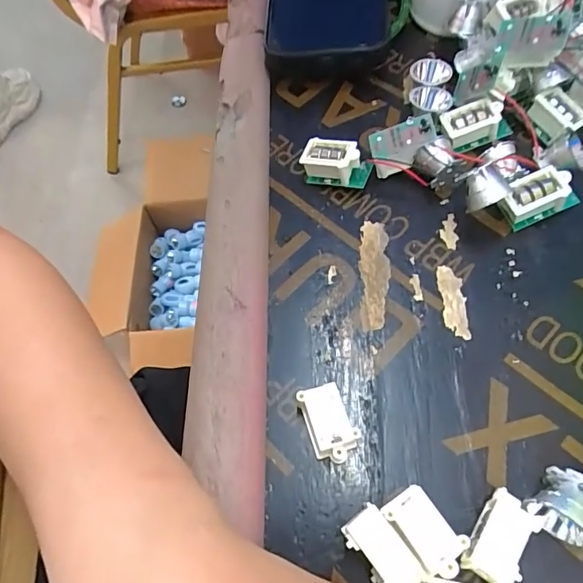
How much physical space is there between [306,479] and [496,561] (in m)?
0.070

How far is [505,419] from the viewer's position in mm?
186

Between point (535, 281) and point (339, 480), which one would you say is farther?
point (535, 281)

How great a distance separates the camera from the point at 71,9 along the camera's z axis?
87.3 centimetres

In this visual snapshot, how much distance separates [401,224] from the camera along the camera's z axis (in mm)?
234

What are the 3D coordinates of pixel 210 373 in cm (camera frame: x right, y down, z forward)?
(-3.5, 3.5, 19.6)

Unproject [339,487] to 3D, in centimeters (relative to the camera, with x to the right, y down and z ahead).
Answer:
(1.9, 7.6, 18.0)

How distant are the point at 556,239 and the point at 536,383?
0.075m

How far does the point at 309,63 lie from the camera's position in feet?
0.892

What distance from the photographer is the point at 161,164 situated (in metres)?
1.211

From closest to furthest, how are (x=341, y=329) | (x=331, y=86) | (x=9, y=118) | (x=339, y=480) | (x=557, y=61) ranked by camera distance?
(x=339, y=480) → (x=341, y=329) → (x=557, y=61) → (x=331, y=86) → (x=9, y=118)

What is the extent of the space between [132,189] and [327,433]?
1.217 metres

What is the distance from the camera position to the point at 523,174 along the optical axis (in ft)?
0.725

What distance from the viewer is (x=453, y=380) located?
196 mm

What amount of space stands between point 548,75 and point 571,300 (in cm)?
11.9

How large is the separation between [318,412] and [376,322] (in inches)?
2.08

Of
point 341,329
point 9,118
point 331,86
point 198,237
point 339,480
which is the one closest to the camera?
point 339,480

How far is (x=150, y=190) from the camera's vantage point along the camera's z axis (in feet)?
4.106

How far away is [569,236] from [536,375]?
7.5 cm

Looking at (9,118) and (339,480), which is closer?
(339,480)

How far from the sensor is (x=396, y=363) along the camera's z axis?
20.1 cm

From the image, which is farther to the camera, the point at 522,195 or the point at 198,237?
the point at 198,237

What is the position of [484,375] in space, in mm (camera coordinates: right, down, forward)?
(82, 35, 195)
